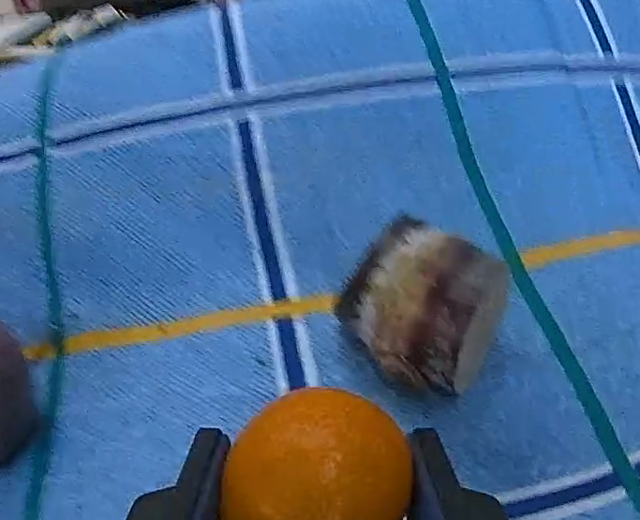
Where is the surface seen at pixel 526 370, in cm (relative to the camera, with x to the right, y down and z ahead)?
(5.9, 3.1, 15.4)

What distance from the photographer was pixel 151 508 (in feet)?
0.285

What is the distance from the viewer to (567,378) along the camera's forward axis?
0.150 m

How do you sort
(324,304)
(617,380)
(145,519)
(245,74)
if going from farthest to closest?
(245,74)
(324,304)
(617,380)
(145,519)

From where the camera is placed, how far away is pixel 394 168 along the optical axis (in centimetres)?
20.0

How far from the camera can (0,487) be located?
138 mm

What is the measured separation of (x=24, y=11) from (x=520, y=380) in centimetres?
239.3

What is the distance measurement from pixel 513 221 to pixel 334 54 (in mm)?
93

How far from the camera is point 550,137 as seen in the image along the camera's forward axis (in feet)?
0.675

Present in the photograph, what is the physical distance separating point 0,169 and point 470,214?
0.179 m

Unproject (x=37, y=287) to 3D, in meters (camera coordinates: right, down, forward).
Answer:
(-0.101, 0.009, 0.189)

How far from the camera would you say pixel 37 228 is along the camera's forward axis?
194 mm

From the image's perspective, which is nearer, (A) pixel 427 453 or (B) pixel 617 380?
(A) pixel 427 453

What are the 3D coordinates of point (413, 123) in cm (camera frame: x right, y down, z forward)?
(3.4, -5.0, 20.5)

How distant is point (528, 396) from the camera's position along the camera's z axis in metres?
0.148

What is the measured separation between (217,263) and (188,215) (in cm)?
2.0

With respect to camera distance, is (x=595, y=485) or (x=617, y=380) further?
(x=617, y=380)

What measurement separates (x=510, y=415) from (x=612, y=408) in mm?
30

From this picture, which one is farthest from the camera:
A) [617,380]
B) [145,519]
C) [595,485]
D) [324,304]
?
[324,304]

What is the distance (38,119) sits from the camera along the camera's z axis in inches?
8.16

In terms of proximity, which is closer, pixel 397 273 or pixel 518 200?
pixel 397 273

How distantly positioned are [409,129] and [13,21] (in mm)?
2232

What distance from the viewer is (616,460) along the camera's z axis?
5.05 inches
